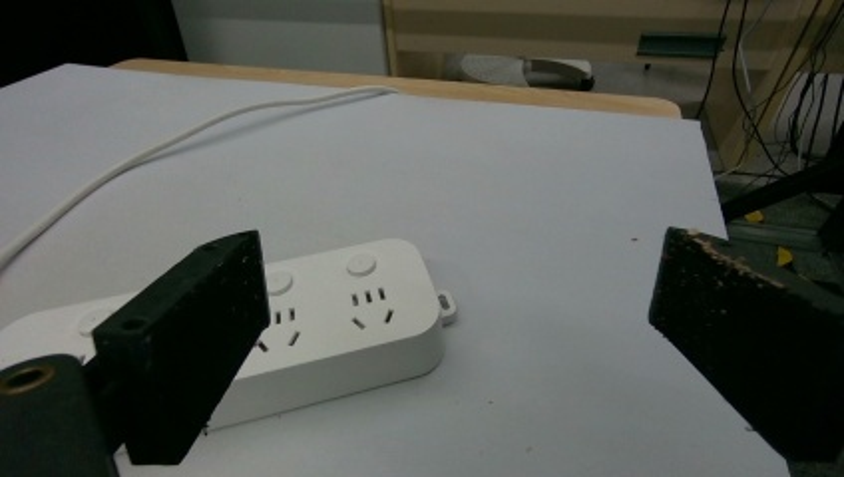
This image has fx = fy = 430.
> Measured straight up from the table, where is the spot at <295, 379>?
2.0cm
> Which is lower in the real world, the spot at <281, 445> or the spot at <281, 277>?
the spot at <281, 445>
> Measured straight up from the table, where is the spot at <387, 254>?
3.1cm
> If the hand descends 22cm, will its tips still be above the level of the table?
no
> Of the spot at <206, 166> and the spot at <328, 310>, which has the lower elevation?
the spot at <206, 166>
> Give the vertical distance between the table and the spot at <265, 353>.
2.9cm
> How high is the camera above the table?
17.8cm
